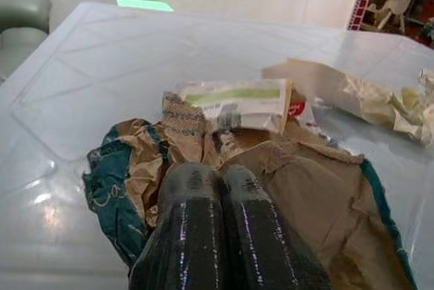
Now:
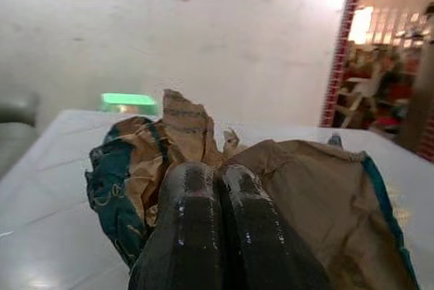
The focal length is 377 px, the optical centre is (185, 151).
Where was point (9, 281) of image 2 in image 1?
[47, 138]
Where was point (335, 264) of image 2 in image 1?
on the gripper
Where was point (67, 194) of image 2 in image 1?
[94, 74]
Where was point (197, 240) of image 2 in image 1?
on the gripper
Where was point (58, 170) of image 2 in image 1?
[83, 54]
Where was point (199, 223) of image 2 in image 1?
on the gripper
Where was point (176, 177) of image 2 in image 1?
on the gripper
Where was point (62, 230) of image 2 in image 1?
[94, 102]
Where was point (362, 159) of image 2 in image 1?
on the gripper
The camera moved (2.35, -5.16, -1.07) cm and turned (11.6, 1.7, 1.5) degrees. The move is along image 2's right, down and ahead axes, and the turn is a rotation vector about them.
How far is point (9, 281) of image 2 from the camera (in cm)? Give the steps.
Same point in image 1: (47, 138)
Lens distortion: small
Without the rotation = (47, 138) rotated by (-11.6, -1.7, -1.5) degrees = (33, 219)
Shift in y = 219 − 281 = -62 px
Pixels from centre = 219 − 151 = 68 px
Depth = (focal length × move down − pixels from centre × move ahead) / shift = (377 × (-5.16) − 68 × (-1.07)) / (-62) = (-1945.32 − (-72.76)) / (-62) = -1872.56 / (-62) = 30.2 cm
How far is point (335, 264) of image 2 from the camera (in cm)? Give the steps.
Same point in image 1: it moves with the camera, so can't triangulate
Depth by eye ≈ 10.8 cm
